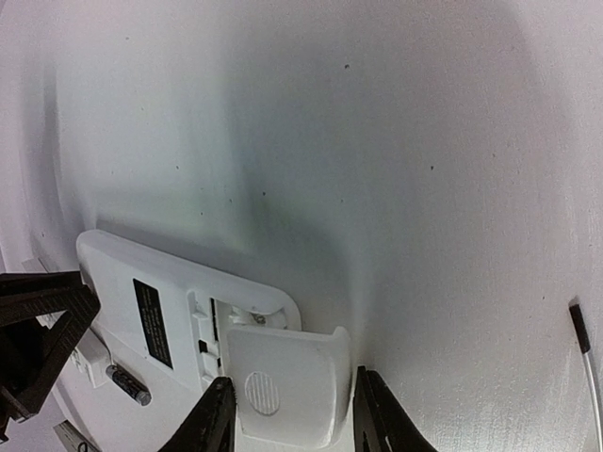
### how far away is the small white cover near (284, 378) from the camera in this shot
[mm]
I'd say 85 millimetres.

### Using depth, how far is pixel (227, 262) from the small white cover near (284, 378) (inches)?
Around 1.8 inches, point to point.

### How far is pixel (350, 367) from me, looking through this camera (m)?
Its depth is about 0.091 metres.

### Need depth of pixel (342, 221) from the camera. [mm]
I'd say 88 millimetres.

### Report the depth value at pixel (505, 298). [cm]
6.9 centimetres or so.

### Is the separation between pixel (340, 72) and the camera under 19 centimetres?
Yes

